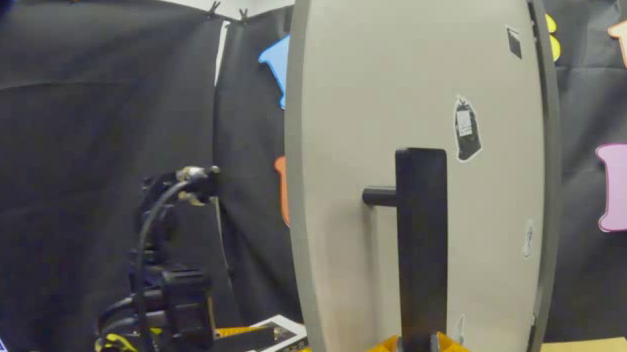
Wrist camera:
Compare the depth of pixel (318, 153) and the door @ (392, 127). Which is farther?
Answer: the door @ (392, 127)
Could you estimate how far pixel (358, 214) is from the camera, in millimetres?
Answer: 143 mm
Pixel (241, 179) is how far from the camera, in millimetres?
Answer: 1241 mm
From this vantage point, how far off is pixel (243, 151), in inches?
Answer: 48.7 in
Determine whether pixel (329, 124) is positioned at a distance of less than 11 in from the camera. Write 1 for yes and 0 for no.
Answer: 1
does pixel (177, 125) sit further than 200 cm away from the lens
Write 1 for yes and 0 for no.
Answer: 0
